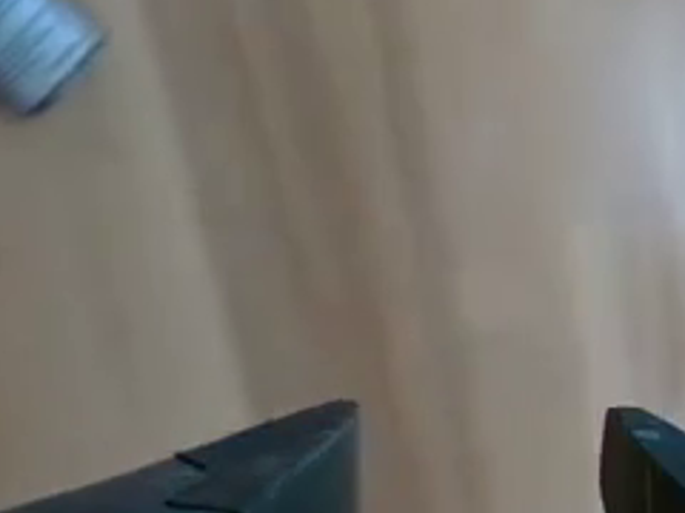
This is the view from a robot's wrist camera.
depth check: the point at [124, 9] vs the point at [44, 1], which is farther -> The point at [124, 9]
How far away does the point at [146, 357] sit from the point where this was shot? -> 17.6 cm
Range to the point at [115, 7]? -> 16.5 cm
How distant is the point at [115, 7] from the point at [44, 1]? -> 2.4 cm
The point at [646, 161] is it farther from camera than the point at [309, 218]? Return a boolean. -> True
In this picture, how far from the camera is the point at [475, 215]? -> 20.9 cm
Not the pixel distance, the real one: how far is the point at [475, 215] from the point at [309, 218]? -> 4.2 cm
